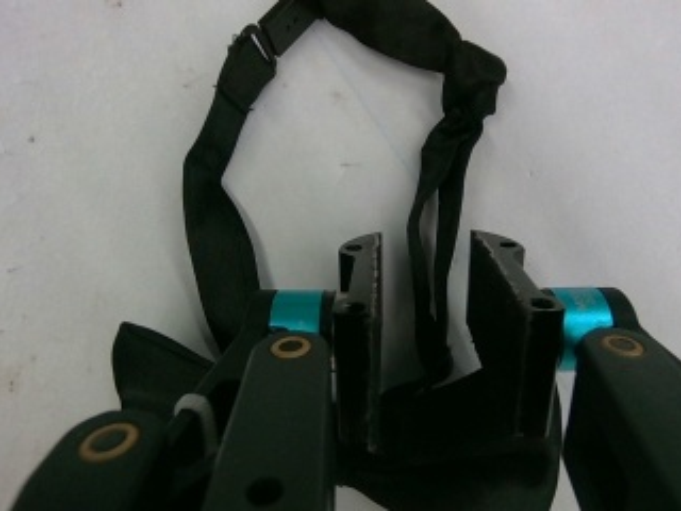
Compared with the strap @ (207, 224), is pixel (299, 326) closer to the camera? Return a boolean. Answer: true
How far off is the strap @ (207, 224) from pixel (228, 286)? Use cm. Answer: Around 1.6 centimeters.
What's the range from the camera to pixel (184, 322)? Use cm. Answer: It's 12.2 centimeters away.
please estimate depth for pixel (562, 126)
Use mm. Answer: 117 millimeters.
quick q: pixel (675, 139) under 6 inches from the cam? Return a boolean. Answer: true
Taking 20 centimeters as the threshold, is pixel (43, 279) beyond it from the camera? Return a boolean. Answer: false
